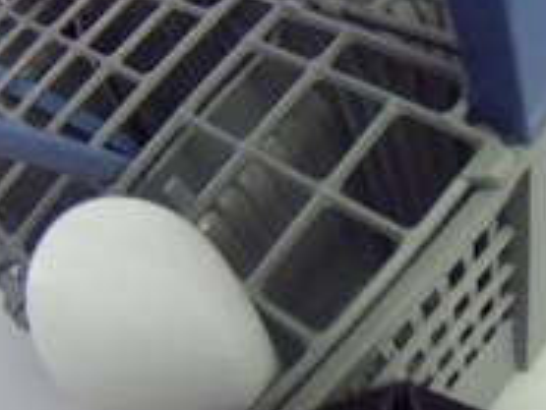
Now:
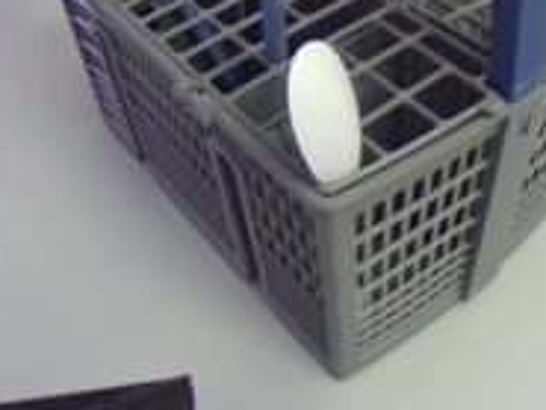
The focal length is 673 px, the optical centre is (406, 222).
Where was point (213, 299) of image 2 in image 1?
out of view
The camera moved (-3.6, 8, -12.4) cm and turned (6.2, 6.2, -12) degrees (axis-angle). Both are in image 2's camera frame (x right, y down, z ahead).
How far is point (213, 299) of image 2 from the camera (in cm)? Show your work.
Match in image 1: out of view, so can't triangulate
Estimated depth ≈ 28.4 cm
